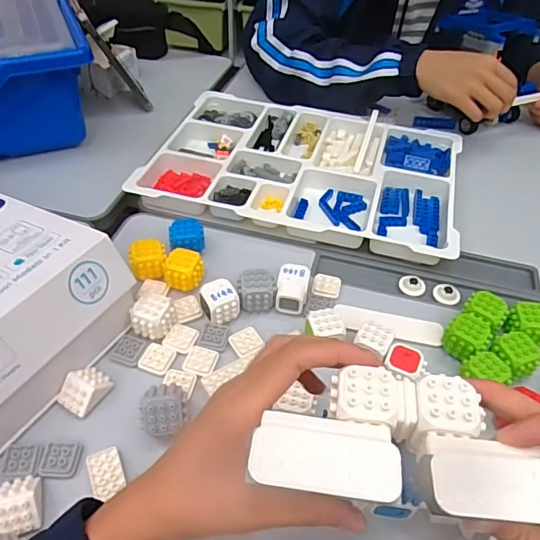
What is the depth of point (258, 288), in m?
0.475
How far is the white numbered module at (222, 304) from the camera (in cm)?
47.6
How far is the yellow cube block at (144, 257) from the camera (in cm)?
50.7
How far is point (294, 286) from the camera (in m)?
0.477
